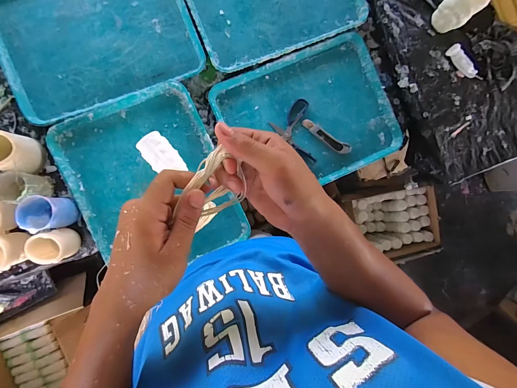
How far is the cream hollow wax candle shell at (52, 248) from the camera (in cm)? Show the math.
Endpoints: (24, 253), (81, 240)
Physical size ≈ 12.9 cm
Size in the image = sqrt((81 - 24)^2 + (253 - 240)^2) = 58 px
Focal length ≈ 270 px
Depth = focal length * physical size / size in the image = 270 * 12.9 / 58 = 60.1 cm
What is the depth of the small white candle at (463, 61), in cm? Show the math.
Endpoints: (455, 43), (479, 79)
Physical size ≈ 11.5 cm
Size in the image = sqrt((479 - 455)^2 + (79 - 43)^2) = 43 px
Depth = focal length * physical size / size in the image = 270 * 11.5 / 43 = 72.2 cm
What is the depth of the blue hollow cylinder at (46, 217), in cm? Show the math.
Endpoints: (14, 220), (77, 207)
Physical size ≈ 14.0 cm
Size in the image = sqrt((77 - 14)^2 + (220 - 207)^2) = 64 px
Depth = focal length * physical size / size in the image = 270 * 14.0 / 64 = 59.1 cm
